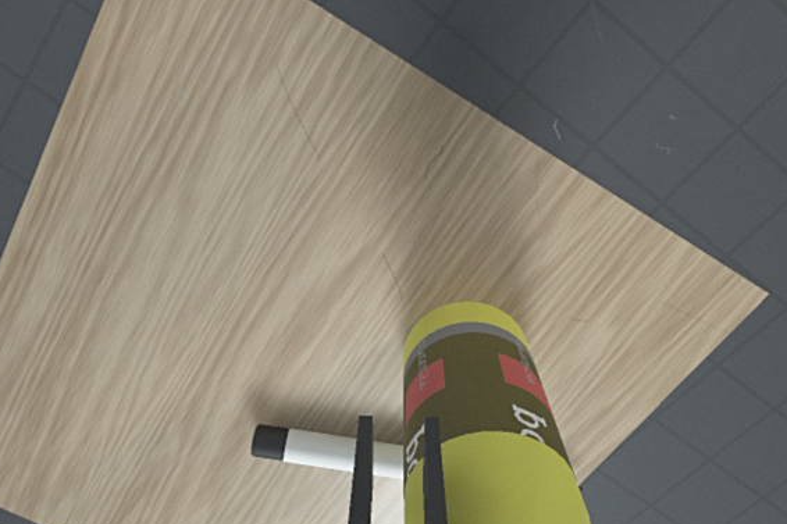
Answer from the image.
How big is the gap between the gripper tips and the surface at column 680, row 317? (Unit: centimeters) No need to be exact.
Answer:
14 centimeters.
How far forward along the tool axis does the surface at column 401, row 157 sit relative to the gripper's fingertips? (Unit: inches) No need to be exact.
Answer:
3 inches or so.
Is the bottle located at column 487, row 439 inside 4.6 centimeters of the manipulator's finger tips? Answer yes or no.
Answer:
Yes
